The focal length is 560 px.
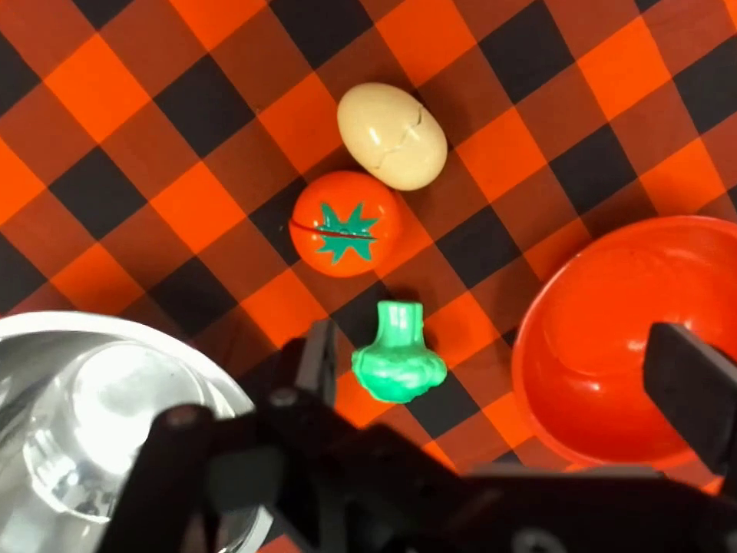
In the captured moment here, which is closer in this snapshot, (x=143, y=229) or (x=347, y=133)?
(x=347, y=133)

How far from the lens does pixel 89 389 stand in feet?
1.159

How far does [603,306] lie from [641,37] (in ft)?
0.513

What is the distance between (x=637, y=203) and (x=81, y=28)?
1.059 ft

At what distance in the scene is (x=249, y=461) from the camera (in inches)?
4.42

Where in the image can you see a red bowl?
(543, 307)

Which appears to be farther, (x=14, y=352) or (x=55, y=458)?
(x=55, y=458)

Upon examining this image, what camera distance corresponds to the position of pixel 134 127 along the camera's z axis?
31.2 cm

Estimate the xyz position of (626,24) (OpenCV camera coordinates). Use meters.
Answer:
(0.139, -0.136, 0.302)

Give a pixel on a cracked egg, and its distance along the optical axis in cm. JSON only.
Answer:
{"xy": [393, 137], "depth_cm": 28.3}

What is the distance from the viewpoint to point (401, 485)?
8.6cm

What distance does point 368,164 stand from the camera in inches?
11.56

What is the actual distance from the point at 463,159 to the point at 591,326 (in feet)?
0.445

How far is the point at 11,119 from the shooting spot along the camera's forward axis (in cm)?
30.8

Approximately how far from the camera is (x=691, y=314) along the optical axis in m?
0.345

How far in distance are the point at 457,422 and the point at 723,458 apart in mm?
266

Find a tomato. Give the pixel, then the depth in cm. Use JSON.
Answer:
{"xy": [348, 223], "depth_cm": 29.0}

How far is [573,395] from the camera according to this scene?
1.166 ft

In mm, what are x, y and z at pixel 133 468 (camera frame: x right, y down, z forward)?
(-40, 33, 97)

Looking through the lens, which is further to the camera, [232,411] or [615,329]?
[615,329]
